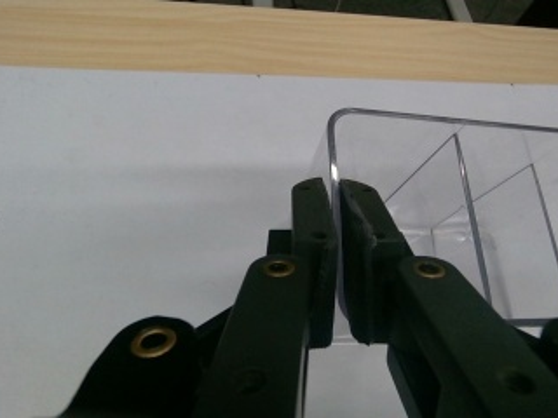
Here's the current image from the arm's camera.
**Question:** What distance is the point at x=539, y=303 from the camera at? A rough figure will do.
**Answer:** approximately 20 centimetres

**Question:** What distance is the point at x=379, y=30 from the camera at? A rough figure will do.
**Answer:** approximately 32 centimetres

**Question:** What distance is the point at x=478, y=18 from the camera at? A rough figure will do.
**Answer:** approximately 137 centimetres

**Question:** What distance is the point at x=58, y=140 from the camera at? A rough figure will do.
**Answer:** approximately 22 centimetres

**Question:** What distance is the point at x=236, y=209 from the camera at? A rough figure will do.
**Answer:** approximately 21 centimetres

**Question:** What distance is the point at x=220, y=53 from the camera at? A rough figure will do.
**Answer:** approximately 29 centimetres

